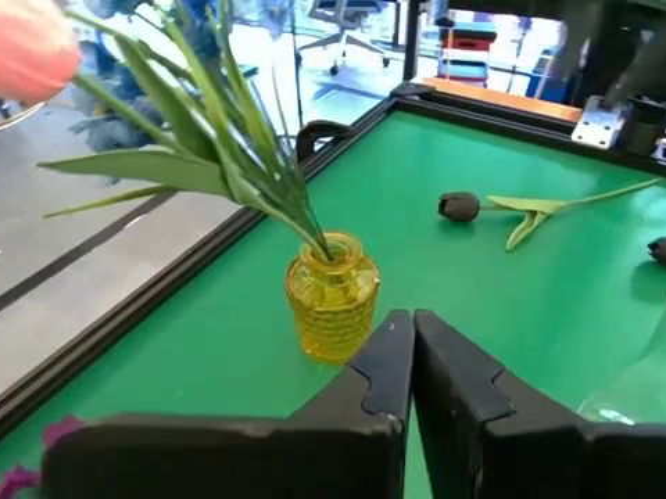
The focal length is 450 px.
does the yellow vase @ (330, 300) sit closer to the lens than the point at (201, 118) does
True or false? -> false
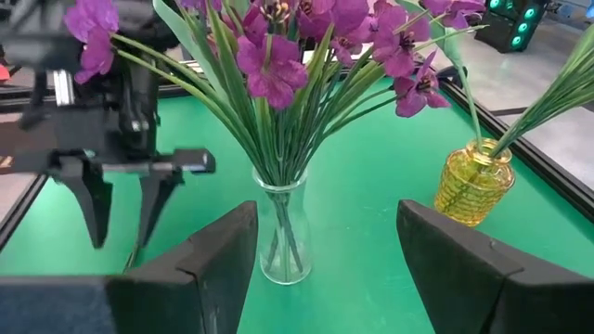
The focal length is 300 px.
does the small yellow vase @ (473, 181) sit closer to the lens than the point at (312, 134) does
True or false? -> false
